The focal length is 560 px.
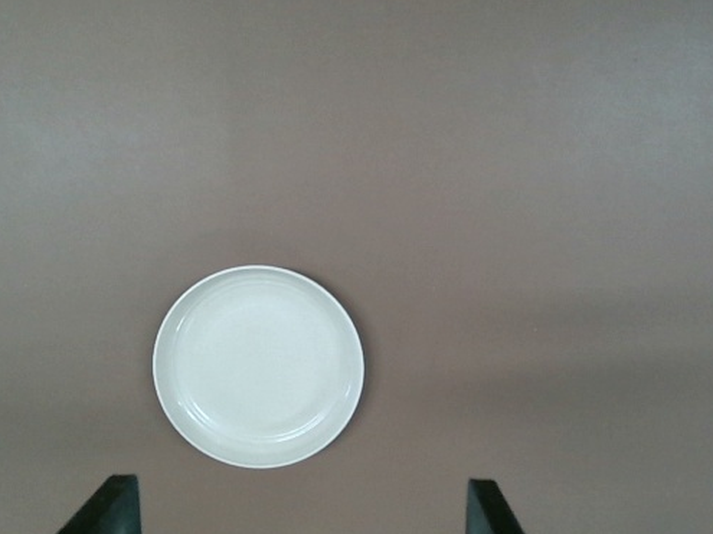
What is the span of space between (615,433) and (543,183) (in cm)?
26.2

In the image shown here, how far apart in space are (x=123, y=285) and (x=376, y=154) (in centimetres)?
27.3

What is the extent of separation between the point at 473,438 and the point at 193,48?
0.458m

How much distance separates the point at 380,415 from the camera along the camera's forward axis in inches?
21.67

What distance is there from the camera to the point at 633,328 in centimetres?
54.6

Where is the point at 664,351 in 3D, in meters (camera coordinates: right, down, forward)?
(0.304, 0.084, 0.549)

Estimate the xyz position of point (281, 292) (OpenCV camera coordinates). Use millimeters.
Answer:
(-71, 25, 527)

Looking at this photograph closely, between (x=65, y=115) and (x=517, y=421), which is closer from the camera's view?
(x=65, y=115)

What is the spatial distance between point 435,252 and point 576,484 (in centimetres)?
28.0

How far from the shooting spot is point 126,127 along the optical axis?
1.689 ft

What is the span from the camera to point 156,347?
516mm

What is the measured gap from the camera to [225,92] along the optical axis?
0.514 meters

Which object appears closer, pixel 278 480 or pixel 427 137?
pixel 427 137

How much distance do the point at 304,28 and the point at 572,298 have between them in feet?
1.170

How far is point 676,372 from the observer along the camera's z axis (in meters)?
0.551

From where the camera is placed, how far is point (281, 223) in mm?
528

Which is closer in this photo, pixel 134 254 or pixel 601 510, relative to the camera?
pixel 134 254

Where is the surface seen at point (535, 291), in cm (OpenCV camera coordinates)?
(17.2, 2.4, 54.0)

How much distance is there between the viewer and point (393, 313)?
1.770 ft

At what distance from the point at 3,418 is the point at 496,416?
494mm

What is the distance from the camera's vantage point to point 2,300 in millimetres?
530
